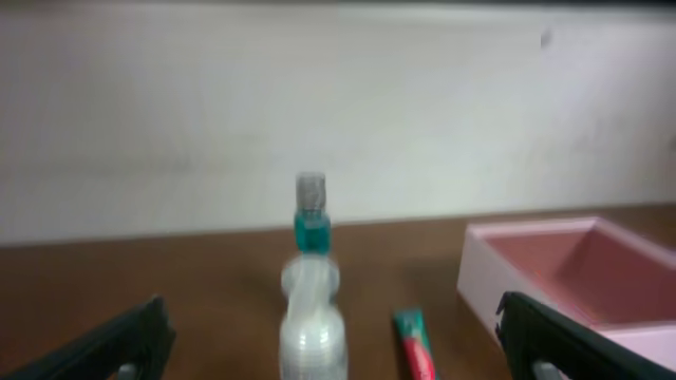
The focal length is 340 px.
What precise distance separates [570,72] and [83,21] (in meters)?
0.82

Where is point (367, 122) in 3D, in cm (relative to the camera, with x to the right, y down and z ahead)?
(5.0, -12.1, 61.4)

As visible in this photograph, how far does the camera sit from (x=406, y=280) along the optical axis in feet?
1.57

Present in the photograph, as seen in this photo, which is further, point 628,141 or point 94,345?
point 628,141

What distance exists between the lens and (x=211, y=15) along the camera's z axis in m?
0.52

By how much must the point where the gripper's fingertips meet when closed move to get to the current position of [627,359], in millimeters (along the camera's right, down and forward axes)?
(51, -4, -36)

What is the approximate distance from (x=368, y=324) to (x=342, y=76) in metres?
0.40

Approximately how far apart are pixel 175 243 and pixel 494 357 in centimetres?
50.7

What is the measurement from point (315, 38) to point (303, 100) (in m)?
0.10

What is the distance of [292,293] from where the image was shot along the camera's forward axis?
20.1 cm

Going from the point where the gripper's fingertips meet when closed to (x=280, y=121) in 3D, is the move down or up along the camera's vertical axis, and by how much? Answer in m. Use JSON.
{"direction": "up", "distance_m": 0.153}

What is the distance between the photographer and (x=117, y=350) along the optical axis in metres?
0.07

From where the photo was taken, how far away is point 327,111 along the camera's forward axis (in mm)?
598

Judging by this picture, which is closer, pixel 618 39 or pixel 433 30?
pixel 433 30

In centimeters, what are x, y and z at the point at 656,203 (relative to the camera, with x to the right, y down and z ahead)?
(69.9, 2.7, 74.8)

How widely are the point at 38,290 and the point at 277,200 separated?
0.36 m

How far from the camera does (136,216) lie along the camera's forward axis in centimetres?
60.8

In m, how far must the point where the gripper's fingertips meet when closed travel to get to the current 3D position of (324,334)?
0.11

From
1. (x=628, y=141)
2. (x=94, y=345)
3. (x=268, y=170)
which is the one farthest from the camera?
(x=628, y=141)

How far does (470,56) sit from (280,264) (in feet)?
1.58

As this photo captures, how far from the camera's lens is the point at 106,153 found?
56.6 centimetres

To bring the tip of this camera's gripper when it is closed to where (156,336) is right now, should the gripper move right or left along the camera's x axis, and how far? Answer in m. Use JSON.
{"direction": "left", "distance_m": 0.046}

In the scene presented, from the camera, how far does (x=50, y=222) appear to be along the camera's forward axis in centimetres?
58.8

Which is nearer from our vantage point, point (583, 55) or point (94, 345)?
point (94, 345)

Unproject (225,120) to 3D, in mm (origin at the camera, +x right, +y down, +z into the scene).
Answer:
(-191, -118, 578)

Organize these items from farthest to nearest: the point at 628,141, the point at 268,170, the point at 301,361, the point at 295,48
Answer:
the point at 628,141 > the point at 268,170 > the point at 295,48 > the point at 301,361

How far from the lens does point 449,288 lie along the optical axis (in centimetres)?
46.0
